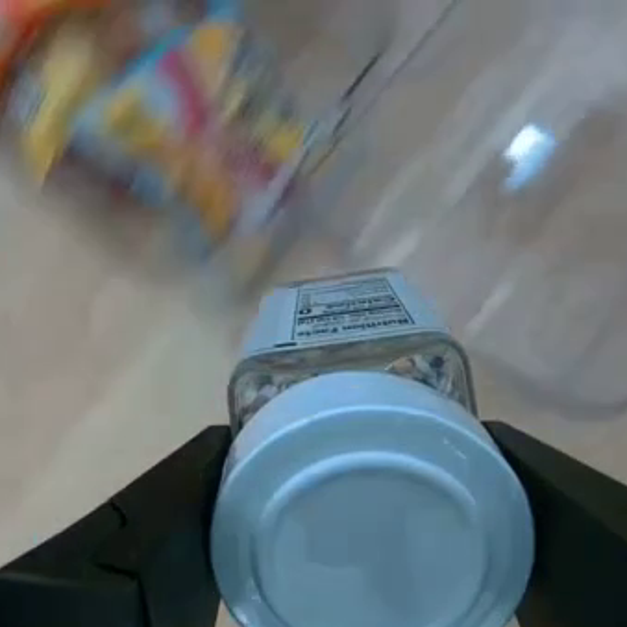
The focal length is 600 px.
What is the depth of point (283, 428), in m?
0.08
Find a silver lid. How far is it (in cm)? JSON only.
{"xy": [370, 522], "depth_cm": 7.6}
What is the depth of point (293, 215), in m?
0.36
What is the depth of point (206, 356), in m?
0.35
